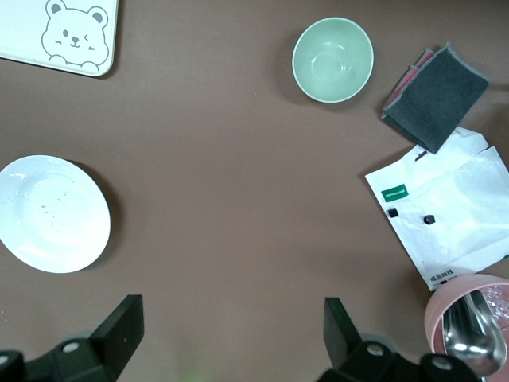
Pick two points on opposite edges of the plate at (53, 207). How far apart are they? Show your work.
Actual span ≈ 21.8 cm
Edge pixels: (55, 157), (55, 272)
Apparent span = 272 − 157 = 115 px
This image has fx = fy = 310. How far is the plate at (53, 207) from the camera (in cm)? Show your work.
Depth = focal length × actual span / apparent span = 310 × 21.8 / 115 = 58.8 cm
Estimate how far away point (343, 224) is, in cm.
56.2
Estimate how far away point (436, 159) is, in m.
0.52
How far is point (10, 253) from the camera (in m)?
0.61
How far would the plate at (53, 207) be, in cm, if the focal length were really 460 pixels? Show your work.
Depth = focal length × actual span / apparent span = 460 × 21.8 / 115 = 87.2 cm
